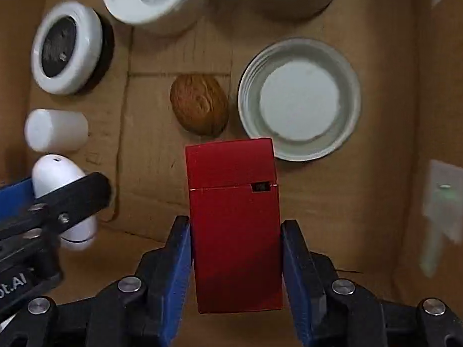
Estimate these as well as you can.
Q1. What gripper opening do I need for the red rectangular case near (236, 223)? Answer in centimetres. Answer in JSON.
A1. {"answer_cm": 3.4}

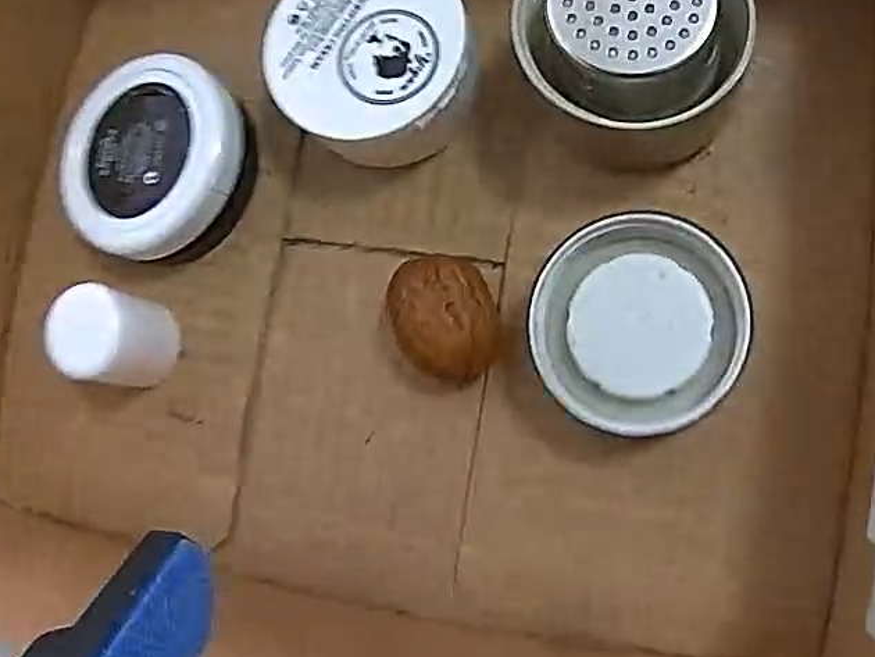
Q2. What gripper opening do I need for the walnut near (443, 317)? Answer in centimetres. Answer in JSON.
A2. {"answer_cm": 3.3}

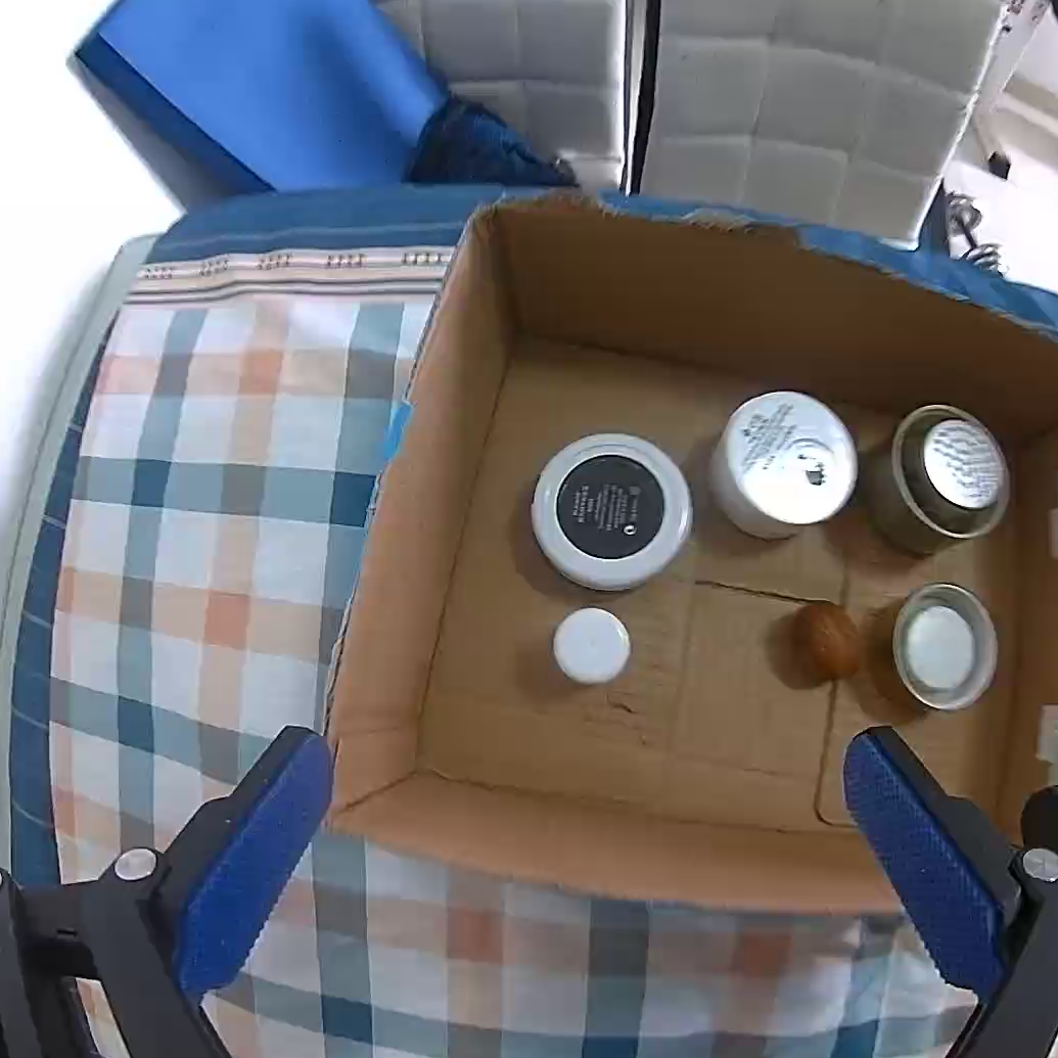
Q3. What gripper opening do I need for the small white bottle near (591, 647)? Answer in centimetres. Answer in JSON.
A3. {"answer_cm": 3.2}

